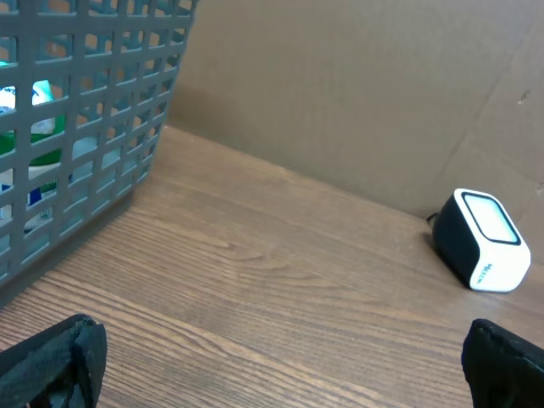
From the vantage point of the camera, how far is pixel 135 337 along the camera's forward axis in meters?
0.280

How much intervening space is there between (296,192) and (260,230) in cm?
13.6

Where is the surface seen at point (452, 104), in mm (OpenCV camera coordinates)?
(266, -147, 542)

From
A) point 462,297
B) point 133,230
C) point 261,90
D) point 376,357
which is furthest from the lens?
point 261,90

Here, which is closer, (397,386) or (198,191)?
(397,386)

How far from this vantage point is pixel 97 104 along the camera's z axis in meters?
0.246

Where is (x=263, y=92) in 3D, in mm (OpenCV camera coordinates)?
(-14, -182, 606)

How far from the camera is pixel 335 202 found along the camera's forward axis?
575 millimetres

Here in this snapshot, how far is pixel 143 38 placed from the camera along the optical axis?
264 millimetres

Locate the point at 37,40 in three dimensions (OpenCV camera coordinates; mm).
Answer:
(-110, -76, 174)

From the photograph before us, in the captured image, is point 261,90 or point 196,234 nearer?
point 196,234

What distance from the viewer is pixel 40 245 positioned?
0.867ft

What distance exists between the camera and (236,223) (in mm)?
449

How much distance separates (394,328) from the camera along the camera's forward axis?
0.370m

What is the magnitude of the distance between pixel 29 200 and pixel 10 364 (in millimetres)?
215

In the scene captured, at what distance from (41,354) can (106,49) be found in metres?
0.208

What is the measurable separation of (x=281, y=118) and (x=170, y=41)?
1.030 ft

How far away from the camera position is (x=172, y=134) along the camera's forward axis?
61.7 centimetres

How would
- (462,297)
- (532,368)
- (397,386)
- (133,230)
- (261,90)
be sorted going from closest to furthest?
(532,368) < (397,386) < (133,230) < (462,297) < (261,90)

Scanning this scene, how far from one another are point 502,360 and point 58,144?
0.241 meters

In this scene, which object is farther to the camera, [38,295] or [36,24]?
[38,295]

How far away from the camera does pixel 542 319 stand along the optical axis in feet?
1.511

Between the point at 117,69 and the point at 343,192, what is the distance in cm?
43.7
